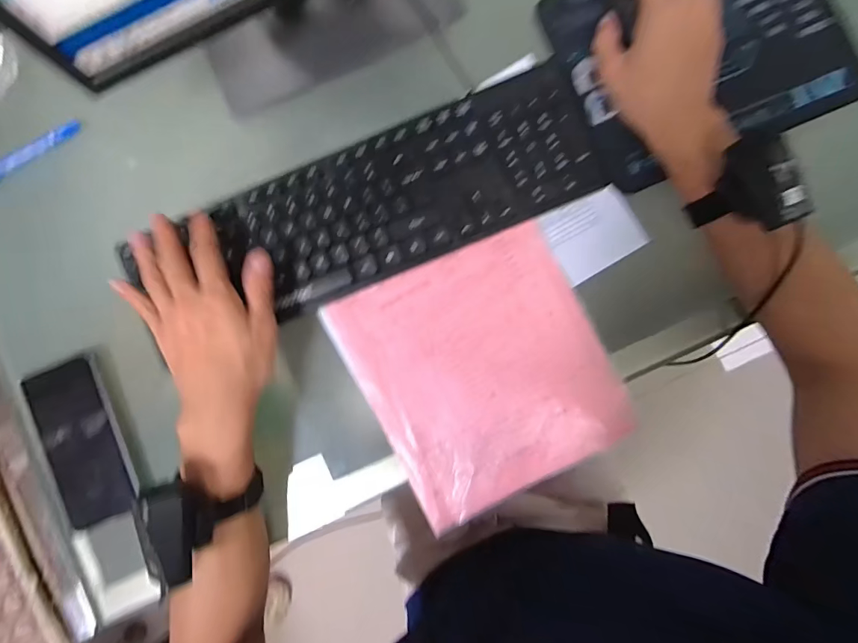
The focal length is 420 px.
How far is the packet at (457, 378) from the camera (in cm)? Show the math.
Edges: (425, 264), (539, 482)
Physical size across the line of sight ≈ 22.6 cm
Apparent size = √((539 − 425)² + (482 − 264)²) = 246 px
Distance from the camera = focal length × physical size ÷ apparent size = 420 × 22.6 ÷ 246 = 38.6 cm
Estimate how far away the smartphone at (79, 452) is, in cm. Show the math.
Edges: (55, 365), (110, 519)
Physical size across the line of sight ≈ 15.3 cm
Apparent size = √((110 − 55)² + (519 − 365)²) = 164 px
Distance from the camera = focal length × physical size ÷ apparent size = 420 × 15.3 ÷ 164 = 39.2 cm
